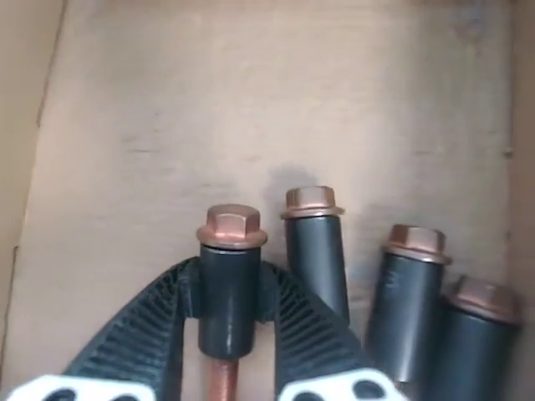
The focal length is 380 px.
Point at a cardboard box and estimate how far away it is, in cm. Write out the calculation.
Position in the image: (167, 100)
Edge pixels: (28, 199), (506, 199)
Size in the image = 506 - 28 = 478 px
Physical size ≈ 19.6 cm
Depth = focal length · physical size / size in the image = 380 · 19.6 / 478 = 15.6 cm
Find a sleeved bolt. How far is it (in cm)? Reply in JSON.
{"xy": [231, 230], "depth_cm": 11.1}
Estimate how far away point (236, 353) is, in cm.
11.5
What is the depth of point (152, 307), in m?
0.098
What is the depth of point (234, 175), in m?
0.154
